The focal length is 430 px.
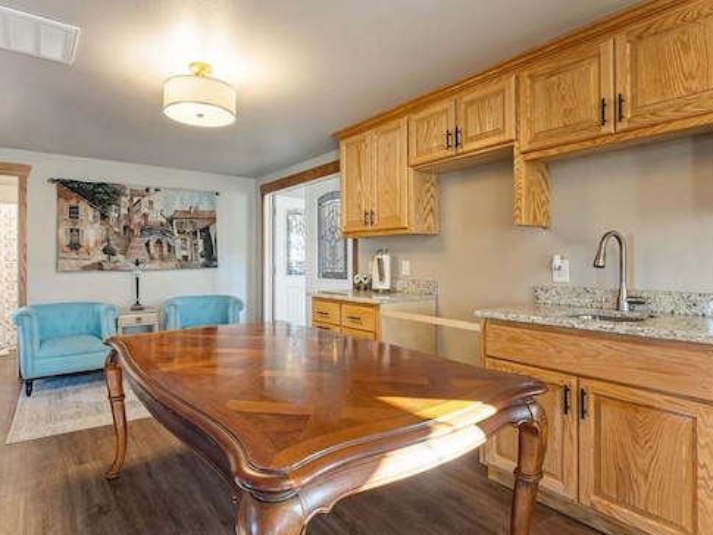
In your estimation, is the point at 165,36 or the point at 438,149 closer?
the point at 165,36

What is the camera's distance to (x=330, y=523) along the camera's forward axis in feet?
6.18

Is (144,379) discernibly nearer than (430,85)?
Yes

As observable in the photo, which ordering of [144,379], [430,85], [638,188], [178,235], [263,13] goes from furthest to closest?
[178,235], [430,85], [638,188], [263,13], [144,379]

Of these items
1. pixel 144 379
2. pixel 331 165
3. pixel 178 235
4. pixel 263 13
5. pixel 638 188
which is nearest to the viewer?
pixel 144 379

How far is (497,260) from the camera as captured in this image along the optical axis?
2.89 meters

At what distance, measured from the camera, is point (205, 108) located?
2331mm

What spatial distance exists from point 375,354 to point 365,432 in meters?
0.70

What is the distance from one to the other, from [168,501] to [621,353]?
2.11 meters

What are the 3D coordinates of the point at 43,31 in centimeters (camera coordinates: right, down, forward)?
(-150, -113, 195)

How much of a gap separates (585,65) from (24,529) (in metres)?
3.29

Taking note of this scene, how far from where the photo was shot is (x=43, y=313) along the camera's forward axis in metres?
3.91

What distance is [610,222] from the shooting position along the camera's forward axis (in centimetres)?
235

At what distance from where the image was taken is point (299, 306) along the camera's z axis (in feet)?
19.9

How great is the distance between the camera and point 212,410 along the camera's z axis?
1.03 meters

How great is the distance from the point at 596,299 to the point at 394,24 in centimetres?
174

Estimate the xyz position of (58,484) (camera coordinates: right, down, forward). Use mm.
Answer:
(-1538, 1116, 2103)

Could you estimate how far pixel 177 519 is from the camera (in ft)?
6.12

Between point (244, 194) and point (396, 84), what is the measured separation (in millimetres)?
3388

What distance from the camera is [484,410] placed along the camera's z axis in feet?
3.66

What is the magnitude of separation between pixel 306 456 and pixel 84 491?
192cm

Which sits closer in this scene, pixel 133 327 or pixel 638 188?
pixel 638 188

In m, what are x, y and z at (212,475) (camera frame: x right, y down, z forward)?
(-0.79, 1.13, 2.28)
